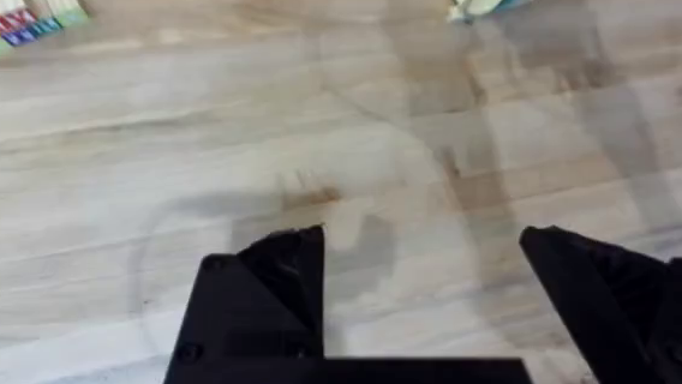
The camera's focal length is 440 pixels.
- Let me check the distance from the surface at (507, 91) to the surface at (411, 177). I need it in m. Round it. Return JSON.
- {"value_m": 0.19}
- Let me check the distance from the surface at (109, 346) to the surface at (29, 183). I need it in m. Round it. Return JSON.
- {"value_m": 0.21}
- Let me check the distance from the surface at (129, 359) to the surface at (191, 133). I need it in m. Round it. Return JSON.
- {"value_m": 0.27}
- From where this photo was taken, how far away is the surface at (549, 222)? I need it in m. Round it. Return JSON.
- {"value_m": 0.61}
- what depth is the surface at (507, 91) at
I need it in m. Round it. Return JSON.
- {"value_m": 0.62}
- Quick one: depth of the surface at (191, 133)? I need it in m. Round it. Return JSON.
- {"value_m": 0.53}
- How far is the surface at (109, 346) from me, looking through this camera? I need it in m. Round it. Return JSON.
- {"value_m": 0.48}
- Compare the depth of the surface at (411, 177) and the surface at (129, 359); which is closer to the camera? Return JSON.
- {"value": "surface at (129, 359)"}
